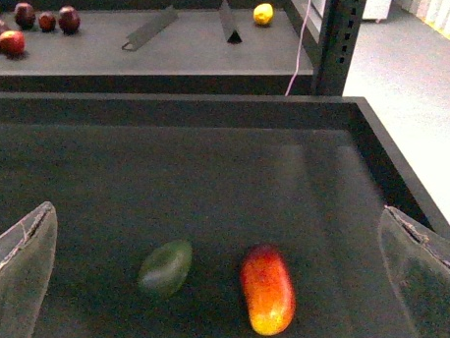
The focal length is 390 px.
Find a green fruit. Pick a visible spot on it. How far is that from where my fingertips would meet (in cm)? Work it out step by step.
Where the fingertips would meet: at (215, 219), depth ~ 10.0 cm
Green fruit: at (165, 268), depth ~ 50.3 cm
Ahead = object depth - fingertip depth = 50.3 - 10.0 = 40.3 cm
Right of the fingertips ~ -3.3 cm
Down from the fingertips ~ 15.4 cm
Total distance = sqrt(ahead**2 + right**2 + down**2) = sqrt(40.3**2 + (-3.3)**2 + 15.4**2) = 43.3 cm
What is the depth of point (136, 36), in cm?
124.1
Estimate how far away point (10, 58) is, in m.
1.163
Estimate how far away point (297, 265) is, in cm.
54.1
